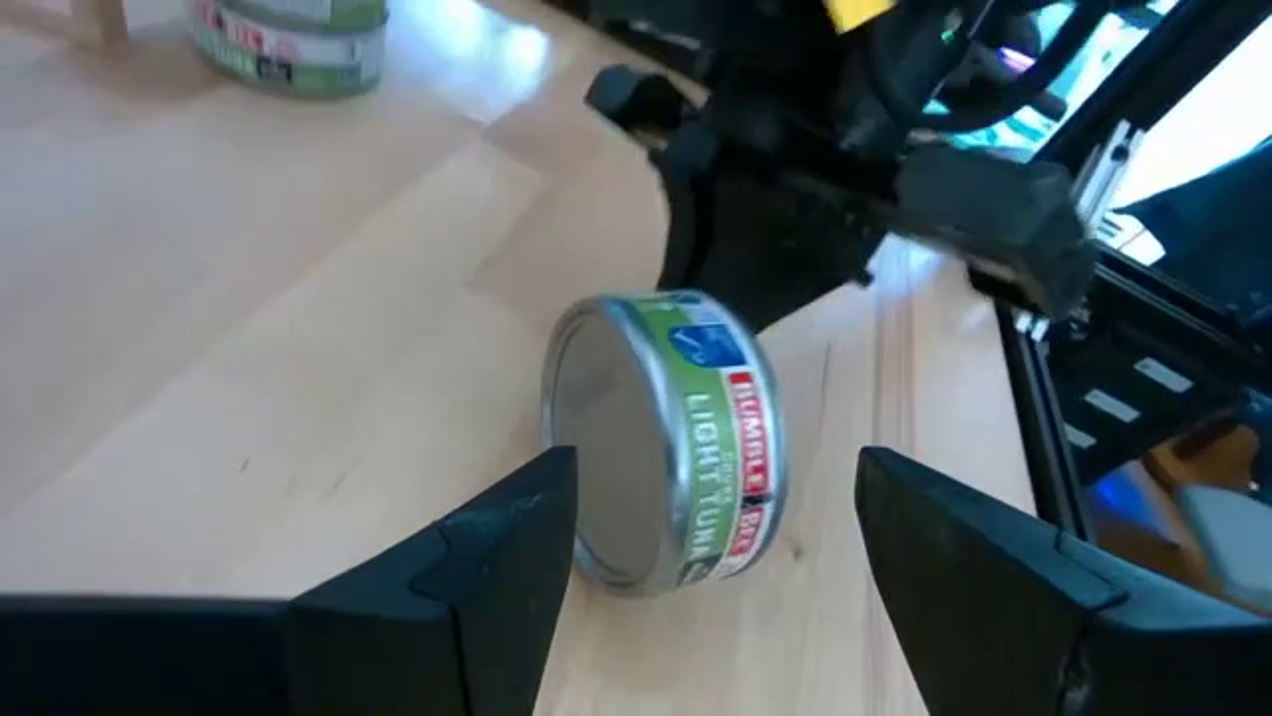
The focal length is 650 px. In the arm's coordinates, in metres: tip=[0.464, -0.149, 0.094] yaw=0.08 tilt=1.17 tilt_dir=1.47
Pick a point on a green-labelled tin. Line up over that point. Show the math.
Green-labelled tin: at (660, 388)
Spot straight below the gripper: (537, 667)
Error right in the image ≈ 0.001 m
Error up in the image ≈ 0.035 m
Image right, in the arm's axes = (cos(yaw), sin(yaw)) = (cos(0.08), sin(0.08)) = (0.997, 0.080)
Image up, in the arm's axes = (-sin(yaw), cos(yaw)) = (-0.080, 0.997)
Move = error right * image right + error up * image up = 0.001 * (0.997, 0.080) + 0.035 * (-0.080, 0.997) = (-0.002, 0.035) m
New position = tip + move = (0.464, -0.149) + (-0.002, 0.035) = (0.462, -0.114) m
Distance to move = sqrt((-0.002)^2 + 0.035^2) = 0.035 m
Already lined up (within 0.02 m)? 0.035 >= 0.02, so no
